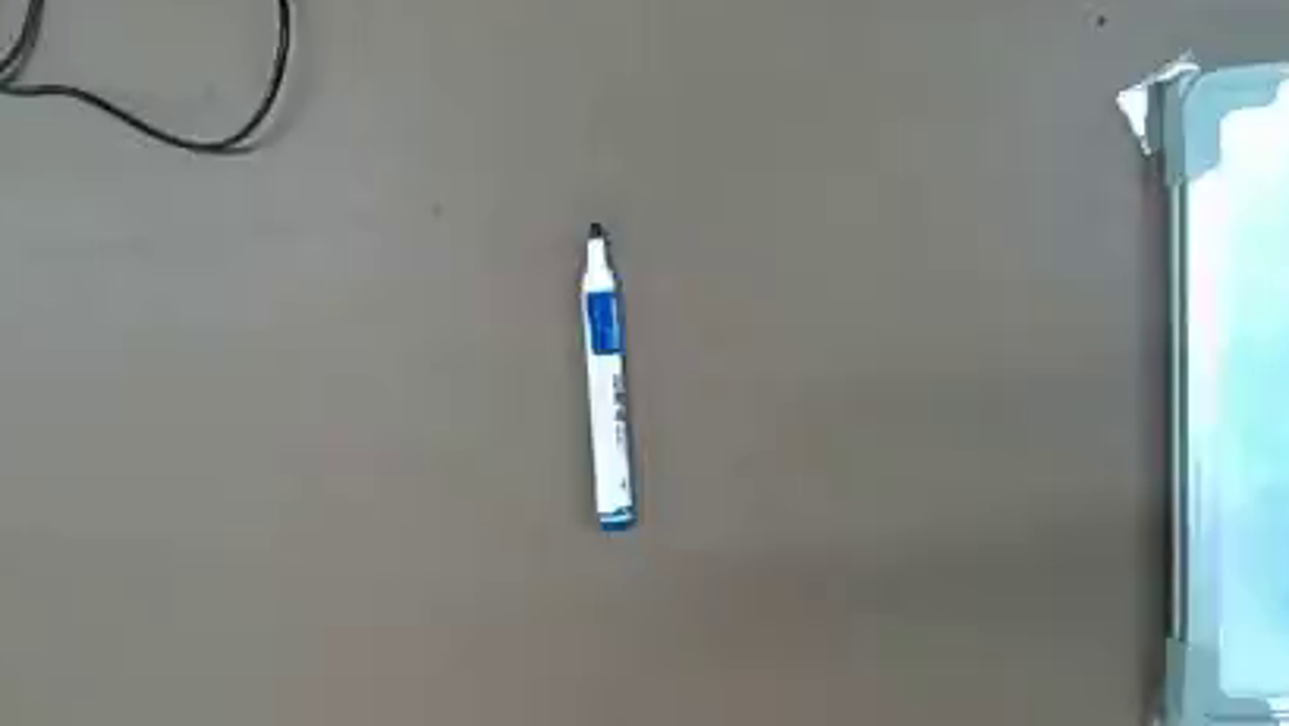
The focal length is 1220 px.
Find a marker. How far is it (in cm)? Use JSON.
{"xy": [598, 284], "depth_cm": 53.9}
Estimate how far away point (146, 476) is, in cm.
57.2
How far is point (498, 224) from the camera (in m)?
0.547
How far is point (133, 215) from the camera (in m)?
0.554
